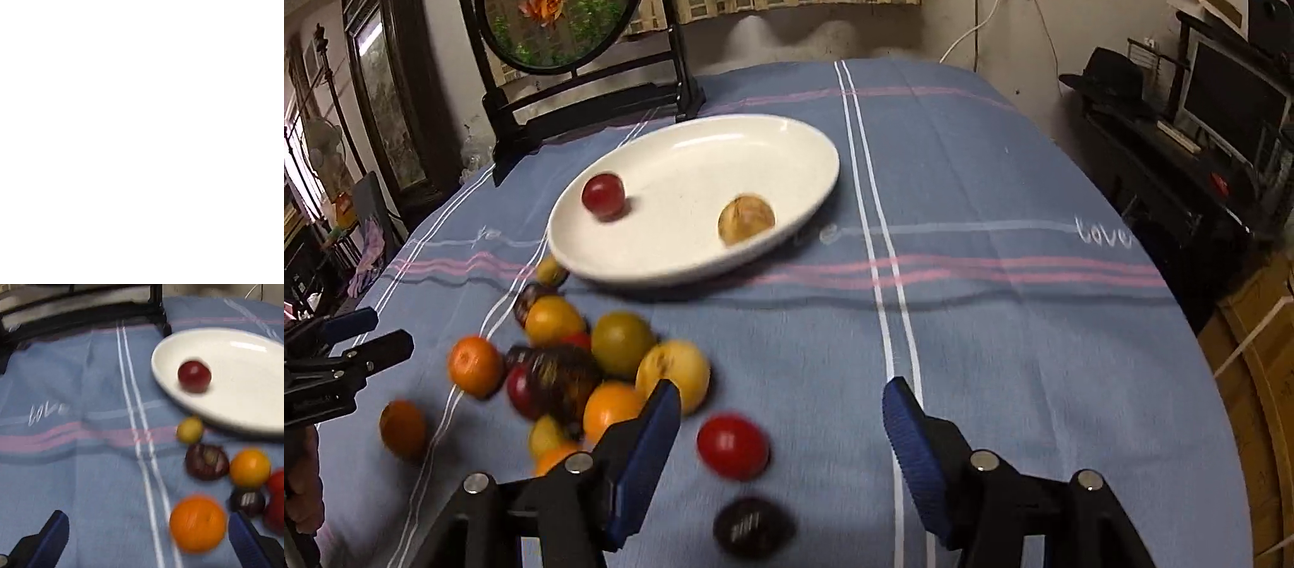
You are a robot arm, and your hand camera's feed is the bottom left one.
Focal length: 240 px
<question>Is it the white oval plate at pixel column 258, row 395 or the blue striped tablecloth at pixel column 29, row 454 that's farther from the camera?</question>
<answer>I think the white oval plate.</answer>
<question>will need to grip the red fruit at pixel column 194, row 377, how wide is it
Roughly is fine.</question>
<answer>Maybe 4 centimeters.</answer>
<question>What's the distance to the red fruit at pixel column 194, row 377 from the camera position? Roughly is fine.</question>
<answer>Close to 26 centimeters.</answer>
